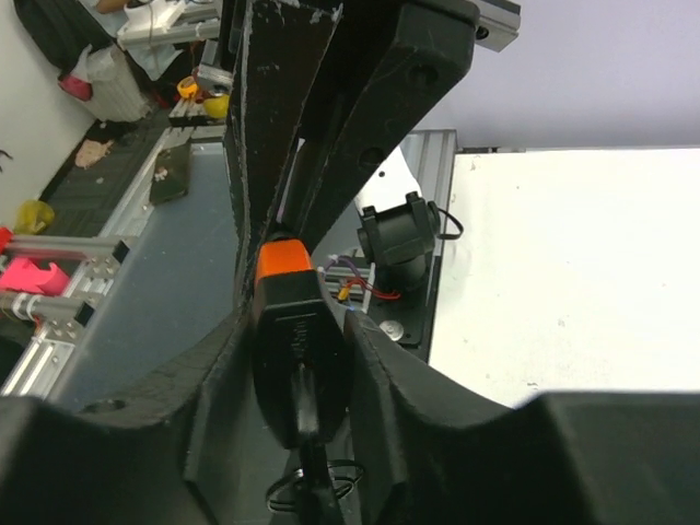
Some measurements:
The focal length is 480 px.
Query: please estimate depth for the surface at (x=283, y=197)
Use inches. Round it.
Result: 7
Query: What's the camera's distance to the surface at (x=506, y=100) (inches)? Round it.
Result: 28
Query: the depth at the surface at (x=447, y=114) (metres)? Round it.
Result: 0.76
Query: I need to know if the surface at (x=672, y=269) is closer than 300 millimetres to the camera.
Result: no
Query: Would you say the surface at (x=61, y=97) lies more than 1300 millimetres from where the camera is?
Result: yes
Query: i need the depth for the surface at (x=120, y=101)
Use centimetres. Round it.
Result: 240
